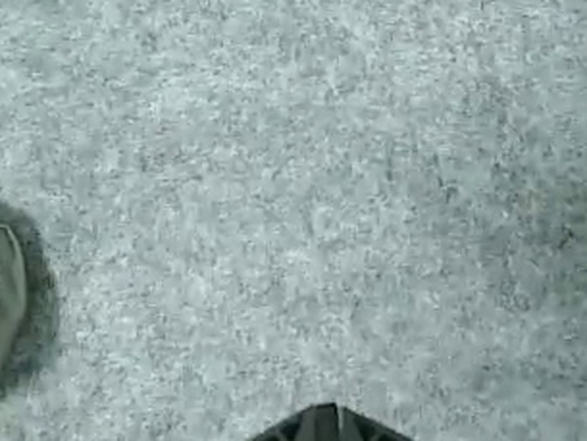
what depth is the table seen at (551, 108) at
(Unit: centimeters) 24.3
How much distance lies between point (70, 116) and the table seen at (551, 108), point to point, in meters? 0.143
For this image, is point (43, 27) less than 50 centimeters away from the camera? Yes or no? Yes
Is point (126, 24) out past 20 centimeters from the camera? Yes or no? Yes
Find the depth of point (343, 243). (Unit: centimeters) 24.8
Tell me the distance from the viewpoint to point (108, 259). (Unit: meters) 0.263
